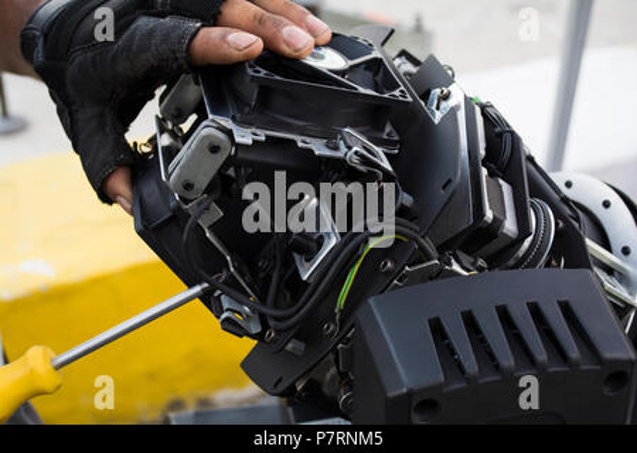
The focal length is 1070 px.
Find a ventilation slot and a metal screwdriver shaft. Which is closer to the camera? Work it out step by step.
Ventilation slot: at (446, 356), depth: about 46.9 cm
Metal screwdriver shaft: at (129, 326), depth: about 54.3 cm
Comparison: 46.9 < 54.3
Answer: ventilation slot
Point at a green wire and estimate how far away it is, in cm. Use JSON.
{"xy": [357, 266], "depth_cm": 51.0}
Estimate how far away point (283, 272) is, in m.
0.546
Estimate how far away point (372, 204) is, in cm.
51.9
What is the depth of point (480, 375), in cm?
46.3
